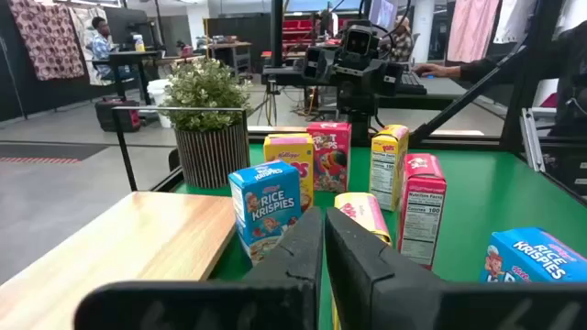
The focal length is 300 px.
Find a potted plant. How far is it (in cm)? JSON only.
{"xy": [213, 143], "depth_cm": 54.0}
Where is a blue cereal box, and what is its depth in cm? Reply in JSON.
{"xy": [263, 183], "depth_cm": 32.9}
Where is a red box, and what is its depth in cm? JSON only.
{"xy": [425, 182], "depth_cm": 31.8}
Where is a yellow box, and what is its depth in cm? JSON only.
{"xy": [286, 147], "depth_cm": 44.0}
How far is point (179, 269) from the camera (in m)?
0.310
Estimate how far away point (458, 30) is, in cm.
485.7
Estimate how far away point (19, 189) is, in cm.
243.4
